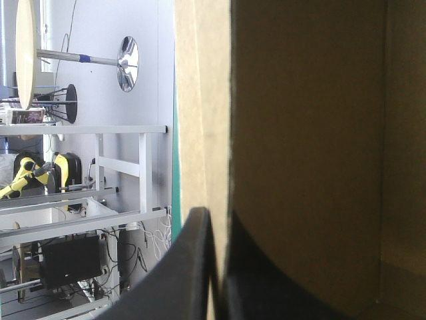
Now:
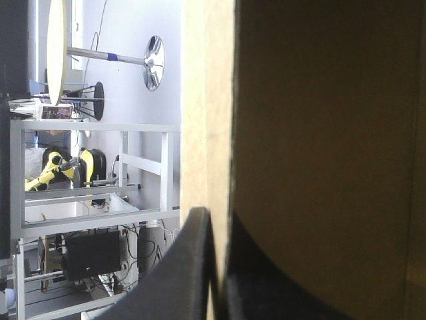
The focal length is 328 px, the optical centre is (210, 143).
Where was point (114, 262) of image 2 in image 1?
[94, 267]
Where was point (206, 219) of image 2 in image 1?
on the gripper
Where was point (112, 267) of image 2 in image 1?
[92, 272]
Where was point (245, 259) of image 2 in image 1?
on the gripper
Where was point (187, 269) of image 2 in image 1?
on the gripper
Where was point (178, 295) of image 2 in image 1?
on the gripper
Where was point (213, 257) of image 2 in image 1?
on the gripper
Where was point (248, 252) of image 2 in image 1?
on the gripper
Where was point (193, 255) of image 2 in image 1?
on the gripper
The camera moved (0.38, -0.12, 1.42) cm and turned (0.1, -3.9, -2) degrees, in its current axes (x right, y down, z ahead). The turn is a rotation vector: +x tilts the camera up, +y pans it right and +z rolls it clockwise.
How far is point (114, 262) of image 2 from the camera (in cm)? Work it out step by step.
Same point in image 1: (94, 267)
Lens distortion: small
Without the rotation = (94, 267) rotated by (-0.1, 3.9, 2) degrees = (114, 261)
Parallax in y = 261 - 262 = -1 px, too small to triangulate
Depth ≈ 357.4 cm
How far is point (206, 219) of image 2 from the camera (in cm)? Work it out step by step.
Same point in image 1: it moves with the camera, so can't triangulate
Depth ≈ 10.4 cm
